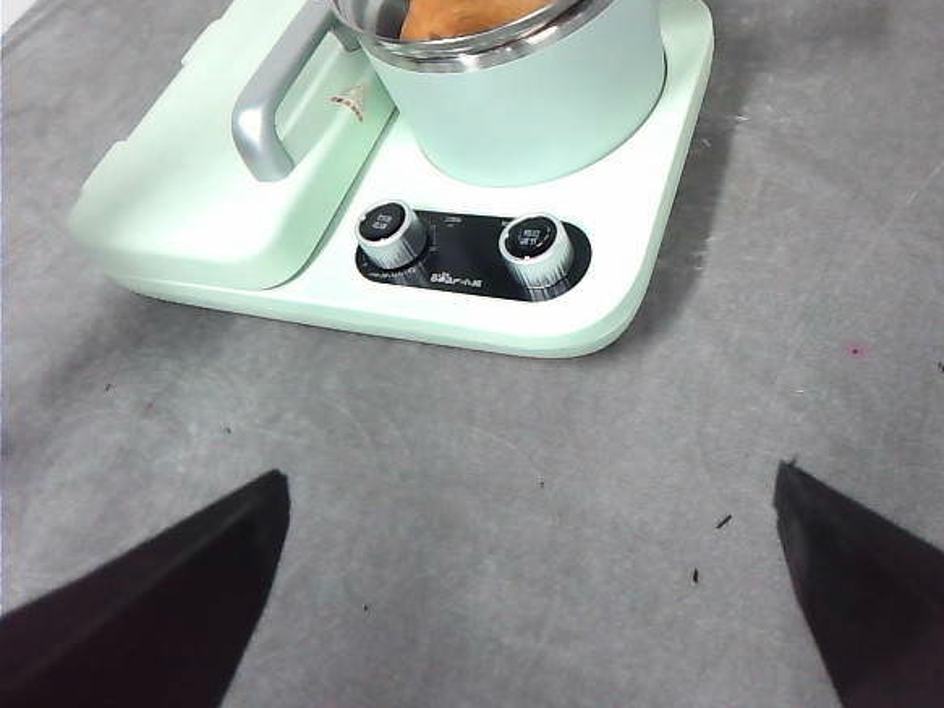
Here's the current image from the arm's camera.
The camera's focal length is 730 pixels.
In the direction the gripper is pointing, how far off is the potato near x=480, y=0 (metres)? Close to 0.283 metres.
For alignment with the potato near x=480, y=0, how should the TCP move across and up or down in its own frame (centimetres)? Move 2.5 centimetres to the left and 8.6 centimetres up.
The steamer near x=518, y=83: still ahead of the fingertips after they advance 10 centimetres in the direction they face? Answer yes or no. yes
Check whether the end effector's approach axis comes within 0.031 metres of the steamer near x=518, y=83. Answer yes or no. no
